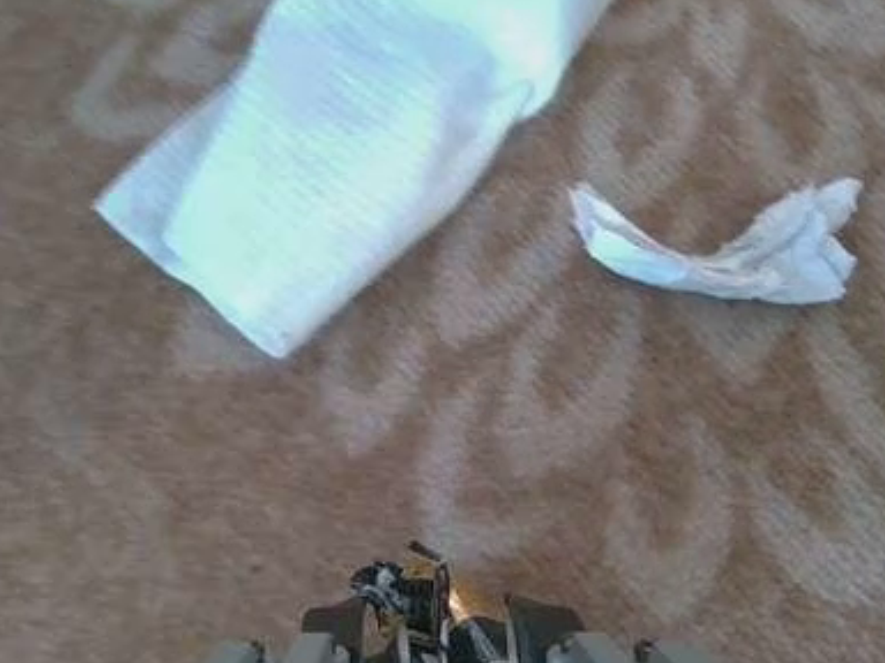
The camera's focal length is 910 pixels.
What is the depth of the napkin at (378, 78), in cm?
28.1
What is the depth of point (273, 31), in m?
0.28
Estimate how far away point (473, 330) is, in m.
0.27
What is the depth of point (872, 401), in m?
0.25
